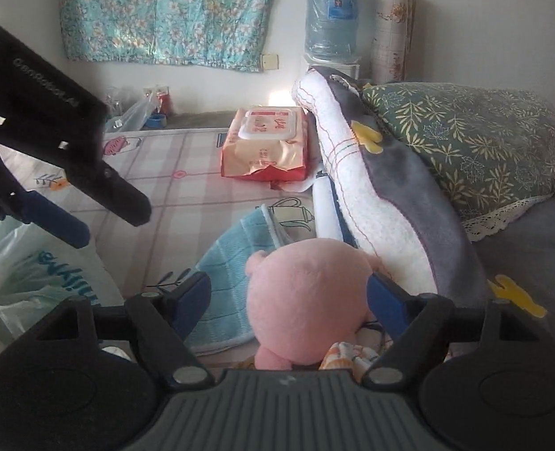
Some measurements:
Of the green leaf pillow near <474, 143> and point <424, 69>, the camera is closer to the green leaf pillow near <474, 143>.
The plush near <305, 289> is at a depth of 223 millimetres.
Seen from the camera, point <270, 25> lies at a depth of 1718 millimetres.
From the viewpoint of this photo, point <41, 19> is 1352 millimetres away.
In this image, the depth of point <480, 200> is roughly 348 millimetres.
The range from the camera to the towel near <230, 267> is 334 millimetres.
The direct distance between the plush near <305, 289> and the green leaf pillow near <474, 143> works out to 328 millimetres.
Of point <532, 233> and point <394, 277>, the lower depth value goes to point <394, 277>.
